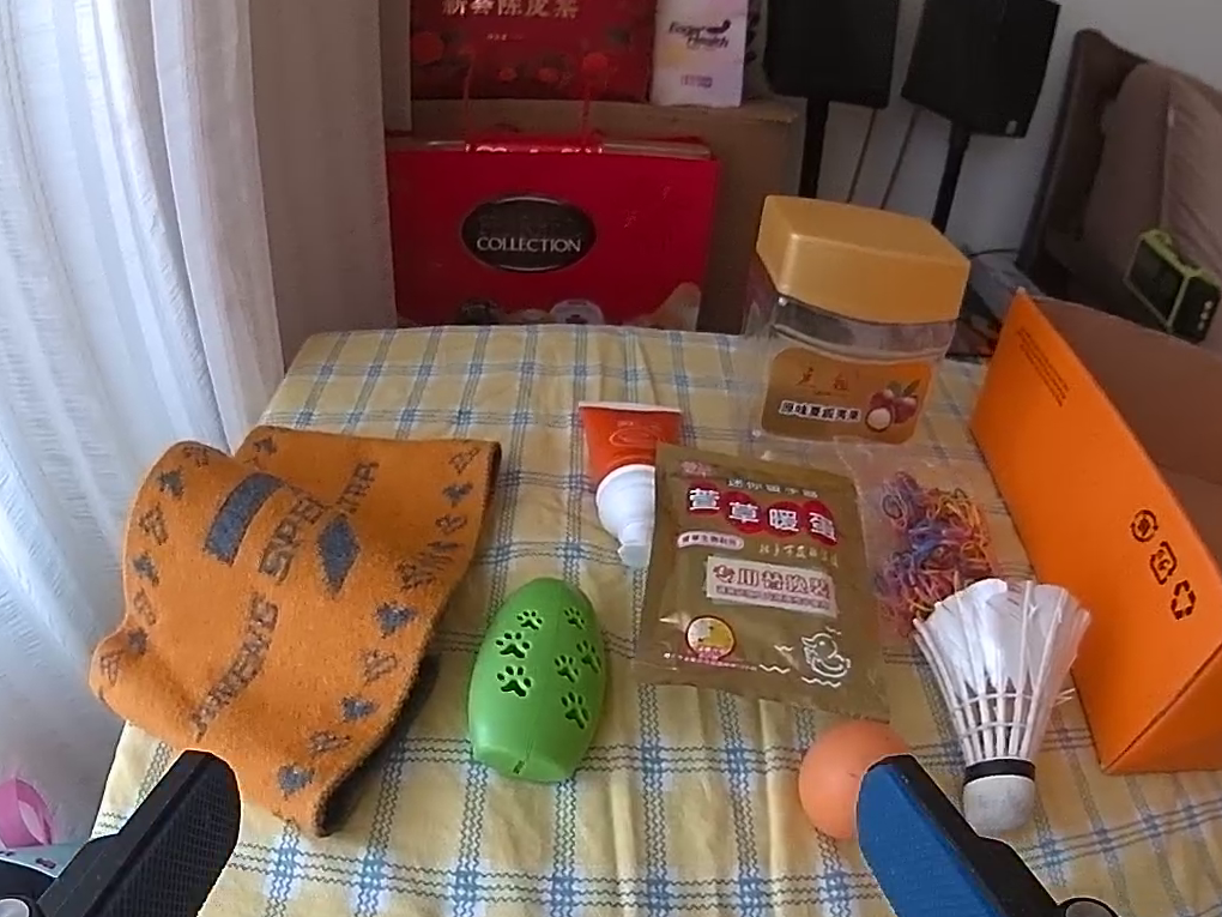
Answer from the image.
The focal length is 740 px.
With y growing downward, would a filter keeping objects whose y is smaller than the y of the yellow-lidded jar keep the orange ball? no
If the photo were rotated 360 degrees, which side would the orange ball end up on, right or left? right
